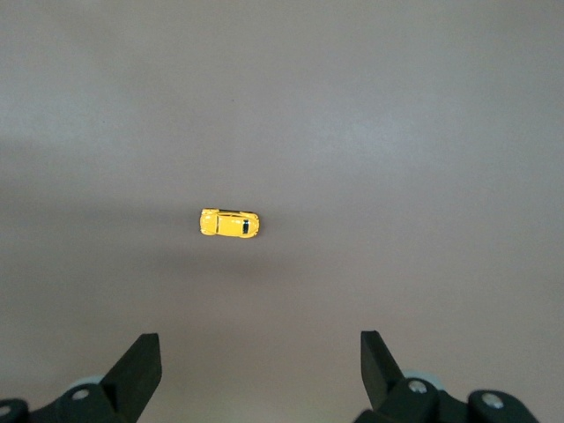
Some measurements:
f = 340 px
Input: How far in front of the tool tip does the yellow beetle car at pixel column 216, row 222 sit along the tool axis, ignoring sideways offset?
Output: 43.3 centimetres
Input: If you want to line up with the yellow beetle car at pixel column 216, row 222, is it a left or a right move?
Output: left
